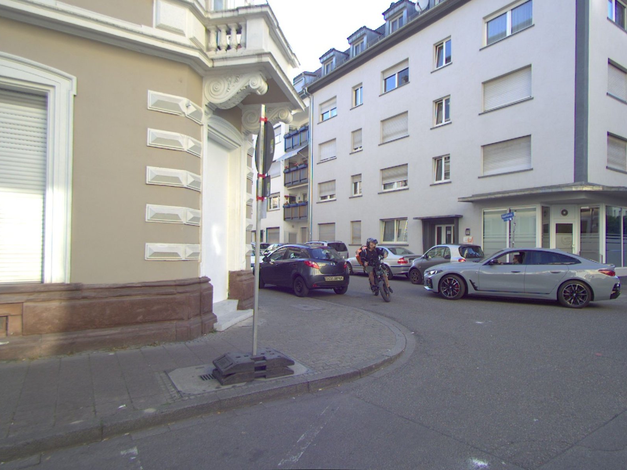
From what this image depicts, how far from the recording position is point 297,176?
97.2ft

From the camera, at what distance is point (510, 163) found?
1589 cm

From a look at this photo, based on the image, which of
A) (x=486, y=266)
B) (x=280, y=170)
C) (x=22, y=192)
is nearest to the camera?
(x=22, y=192)

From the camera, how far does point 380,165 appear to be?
2215cm

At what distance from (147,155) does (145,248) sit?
1.31 m

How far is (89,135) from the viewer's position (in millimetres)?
5310

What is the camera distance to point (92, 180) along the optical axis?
5307 millimetres

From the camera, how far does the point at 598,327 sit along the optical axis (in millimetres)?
7003

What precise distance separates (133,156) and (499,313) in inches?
300

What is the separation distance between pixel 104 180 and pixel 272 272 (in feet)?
23.5

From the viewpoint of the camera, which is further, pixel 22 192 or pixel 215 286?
pixel 215 286

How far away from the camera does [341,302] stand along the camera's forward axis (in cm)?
962

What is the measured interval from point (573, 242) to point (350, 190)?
1279 centimetres

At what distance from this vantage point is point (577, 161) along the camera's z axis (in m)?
13.7

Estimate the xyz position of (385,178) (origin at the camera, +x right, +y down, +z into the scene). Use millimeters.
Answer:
(4099, -3136, 22098)

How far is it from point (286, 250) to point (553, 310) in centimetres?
709

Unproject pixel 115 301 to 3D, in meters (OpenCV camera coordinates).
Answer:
(-2.72, 0.87, 5.31)

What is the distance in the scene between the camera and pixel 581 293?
31.3 ft

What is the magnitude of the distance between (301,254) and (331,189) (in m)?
16.0

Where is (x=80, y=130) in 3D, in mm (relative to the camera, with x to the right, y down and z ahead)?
(-3138, -1348, 5231)

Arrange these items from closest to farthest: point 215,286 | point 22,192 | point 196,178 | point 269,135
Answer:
point 269,135, point 22,192, point 196,178, point 215,286

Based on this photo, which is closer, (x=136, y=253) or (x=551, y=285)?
(x=136, y=253)

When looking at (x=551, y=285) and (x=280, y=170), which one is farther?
(x=280, y=170)
